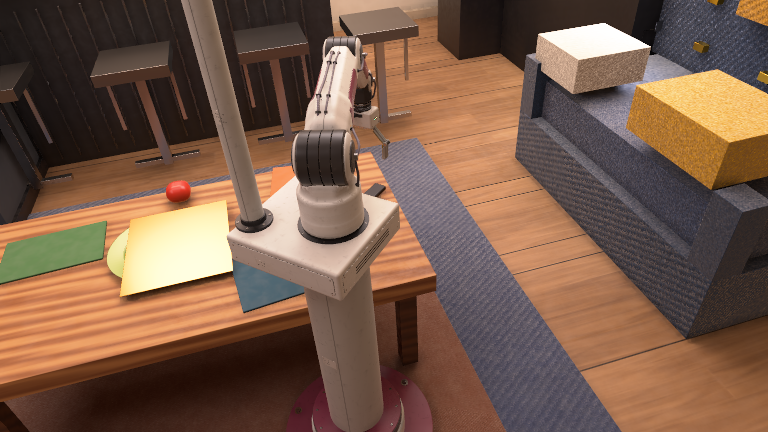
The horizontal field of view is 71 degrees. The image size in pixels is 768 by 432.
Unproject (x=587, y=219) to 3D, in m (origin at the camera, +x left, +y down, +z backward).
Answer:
(-0.936, 0.016, -2.466)

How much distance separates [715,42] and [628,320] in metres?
1.398

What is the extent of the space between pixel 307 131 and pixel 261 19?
2258mm

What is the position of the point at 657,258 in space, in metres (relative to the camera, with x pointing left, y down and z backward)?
(-1.048, 0.163, -2.056)

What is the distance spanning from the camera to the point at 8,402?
1.927 m

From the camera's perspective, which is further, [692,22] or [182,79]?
[182,79]

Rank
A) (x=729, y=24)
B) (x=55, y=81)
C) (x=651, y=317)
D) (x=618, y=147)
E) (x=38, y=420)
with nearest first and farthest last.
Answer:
(x=38, y=420), (x=651, y=317), (x=618, y=147), (x=729, y=24), (x=55, y=81)

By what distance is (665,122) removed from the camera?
188.9cm

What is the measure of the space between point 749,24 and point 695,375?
151.6 centimetres

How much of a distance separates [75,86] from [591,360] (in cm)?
298.9

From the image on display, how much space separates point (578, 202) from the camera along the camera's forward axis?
2508 mm

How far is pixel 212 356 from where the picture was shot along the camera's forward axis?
2.038 m

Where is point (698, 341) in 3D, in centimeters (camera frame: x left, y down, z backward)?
(-116.7, 46.6, -198.9)

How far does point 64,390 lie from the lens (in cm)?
195.4

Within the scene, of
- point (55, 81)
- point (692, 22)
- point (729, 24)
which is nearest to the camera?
point (729, 24)

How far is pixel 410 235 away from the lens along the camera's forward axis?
1.802 meters

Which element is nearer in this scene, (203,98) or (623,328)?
(623,328)

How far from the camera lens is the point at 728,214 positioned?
5.531 feet

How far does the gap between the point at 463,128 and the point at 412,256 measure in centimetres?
180.3

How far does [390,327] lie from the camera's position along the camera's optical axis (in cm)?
210.1

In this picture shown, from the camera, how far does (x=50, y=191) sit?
3040 millimetres

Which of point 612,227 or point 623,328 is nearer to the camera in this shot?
point 623,328

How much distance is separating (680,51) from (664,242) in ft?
4.050
